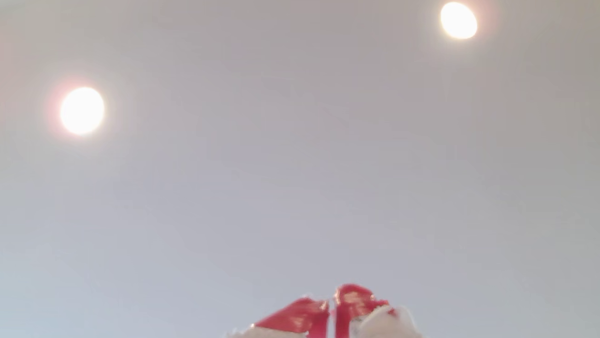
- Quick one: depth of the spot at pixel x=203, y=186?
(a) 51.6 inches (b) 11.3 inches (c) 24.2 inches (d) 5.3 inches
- c
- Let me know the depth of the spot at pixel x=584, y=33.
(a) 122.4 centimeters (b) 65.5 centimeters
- b
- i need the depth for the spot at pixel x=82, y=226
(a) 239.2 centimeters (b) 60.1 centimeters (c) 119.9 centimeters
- b
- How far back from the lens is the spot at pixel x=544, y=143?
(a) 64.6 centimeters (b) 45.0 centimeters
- a
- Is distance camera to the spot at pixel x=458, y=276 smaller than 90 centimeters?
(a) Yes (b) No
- a
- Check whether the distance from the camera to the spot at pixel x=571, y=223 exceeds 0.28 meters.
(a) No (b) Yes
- b
